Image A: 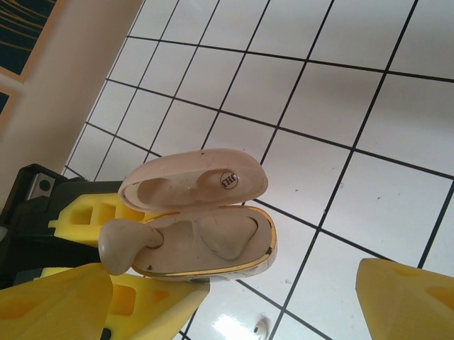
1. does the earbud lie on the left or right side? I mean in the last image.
left
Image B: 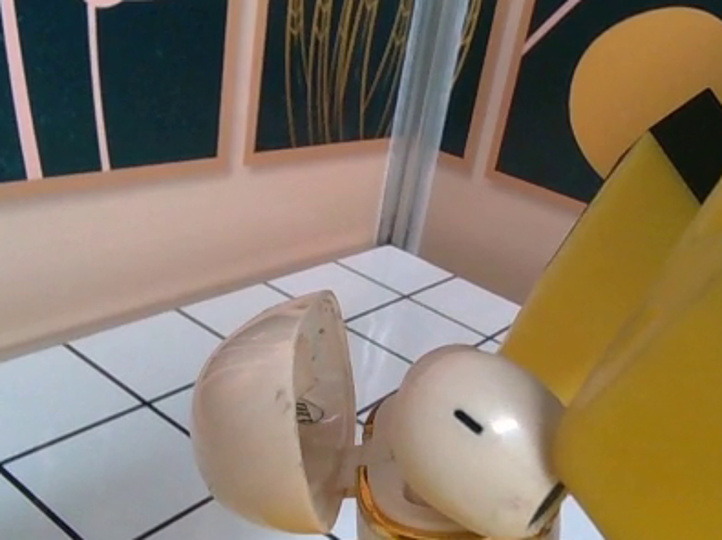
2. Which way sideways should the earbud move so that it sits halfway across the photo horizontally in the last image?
left
